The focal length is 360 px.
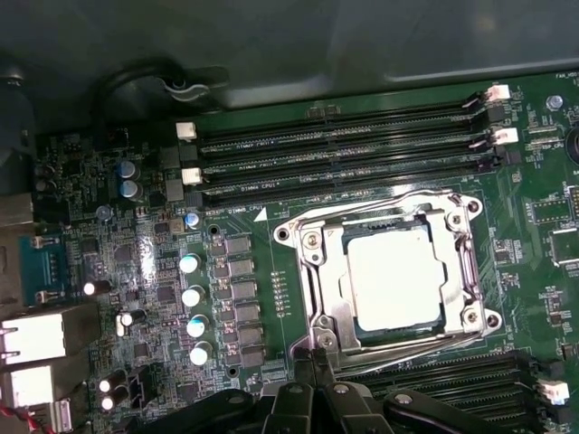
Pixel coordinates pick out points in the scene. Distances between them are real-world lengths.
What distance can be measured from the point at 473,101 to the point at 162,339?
18.4 cm

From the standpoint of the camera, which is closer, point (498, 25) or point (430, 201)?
point (498, 25)

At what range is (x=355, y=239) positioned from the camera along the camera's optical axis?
0.164 m

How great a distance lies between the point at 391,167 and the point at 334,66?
0.054 metres

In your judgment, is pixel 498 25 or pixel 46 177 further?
pixel 46 177

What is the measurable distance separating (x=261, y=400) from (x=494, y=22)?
157 mm

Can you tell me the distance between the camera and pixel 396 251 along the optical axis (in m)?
0.164

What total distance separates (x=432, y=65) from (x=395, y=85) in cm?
1.9

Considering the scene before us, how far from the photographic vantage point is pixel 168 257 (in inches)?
6.60

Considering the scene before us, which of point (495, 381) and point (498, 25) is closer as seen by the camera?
point (498, 25)

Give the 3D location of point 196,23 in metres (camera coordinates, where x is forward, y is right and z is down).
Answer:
(0.113, -0.030, -0.063)

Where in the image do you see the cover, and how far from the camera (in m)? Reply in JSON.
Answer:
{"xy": [330, 317], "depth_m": 0.166}

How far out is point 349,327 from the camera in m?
0.162

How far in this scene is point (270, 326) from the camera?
16.7 cm

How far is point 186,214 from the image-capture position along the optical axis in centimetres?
16.1

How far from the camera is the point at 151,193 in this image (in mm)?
169

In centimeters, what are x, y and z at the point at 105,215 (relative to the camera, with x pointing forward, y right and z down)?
(16.7, -8.7, -0.3)

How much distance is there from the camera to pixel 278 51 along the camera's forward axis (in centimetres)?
13.6
